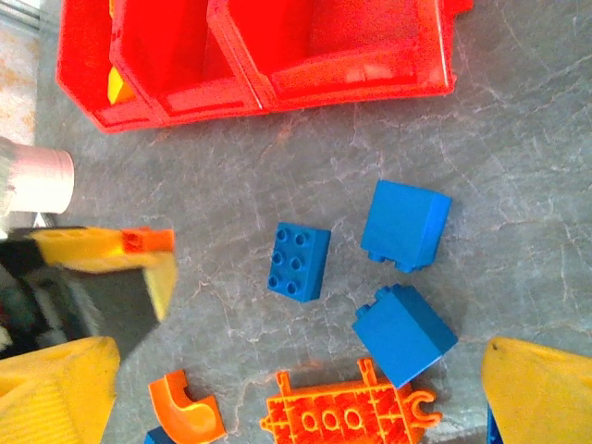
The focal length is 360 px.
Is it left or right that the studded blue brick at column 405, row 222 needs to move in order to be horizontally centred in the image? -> left
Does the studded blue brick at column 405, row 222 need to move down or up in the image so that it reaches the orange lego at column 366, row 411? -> down
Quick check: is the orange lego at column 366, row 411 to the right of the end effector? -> yep
